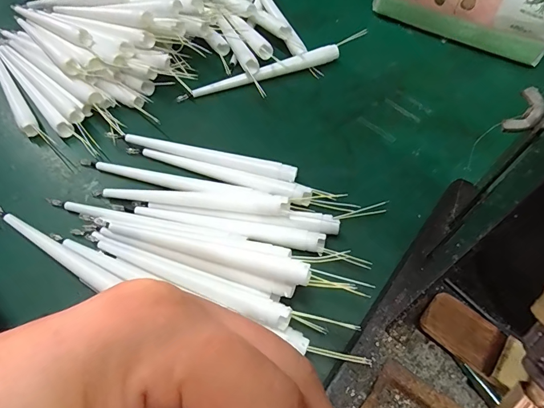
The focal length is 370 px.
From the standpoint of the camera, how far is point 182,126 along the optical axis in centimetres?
26.5

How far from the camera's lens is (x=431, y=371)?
6.60 inches

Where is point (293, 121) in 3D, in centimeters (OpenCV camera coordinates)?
(1.6, -5.9, 26.1)

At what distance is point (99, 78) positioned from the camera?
259 mm

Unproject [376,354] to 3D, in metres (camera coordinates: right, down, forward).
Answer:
(0.049, 0.070, 0.171)

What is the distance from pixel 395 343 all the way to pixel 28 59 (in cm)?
31.9

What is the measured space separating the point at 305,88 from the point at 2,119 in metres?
0.219

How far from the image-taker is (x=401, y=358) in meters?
0.170

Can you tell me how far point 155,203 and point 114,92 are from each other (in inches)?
3.85

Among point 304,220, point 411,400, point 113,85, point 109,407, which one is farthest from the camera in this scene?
point 113,85

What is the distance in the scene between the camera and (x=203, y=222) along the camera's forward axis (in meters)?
0.209

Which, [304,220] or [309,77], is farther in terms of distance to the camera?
[309,77]

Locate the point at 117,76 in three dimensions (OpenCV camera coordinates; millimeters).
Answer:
(-109, -90, 260)

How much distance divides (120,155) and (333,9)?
0.717ft

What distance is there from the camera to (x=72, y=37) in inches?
9.94

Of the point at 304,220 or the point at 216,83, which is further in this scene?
the point at 216,83

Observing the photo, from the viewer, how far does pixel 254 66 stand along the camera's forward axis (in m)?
0.266

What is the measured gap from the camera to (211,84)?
0.880 feet

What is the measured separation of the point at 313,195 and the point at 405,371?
0.346 ft

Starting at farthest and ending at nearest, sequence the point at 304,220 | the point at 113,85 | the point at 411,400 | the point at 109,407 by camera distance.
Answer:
1. the point at 113,85
2. the point at 304,220
3. the point at 411,400
4. the point at 109,407

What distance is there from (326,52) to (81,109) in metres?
0.180

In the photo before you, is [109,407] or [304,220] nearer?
[109,407]

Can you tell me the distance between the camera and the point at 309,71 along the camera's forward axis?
0.922 ft
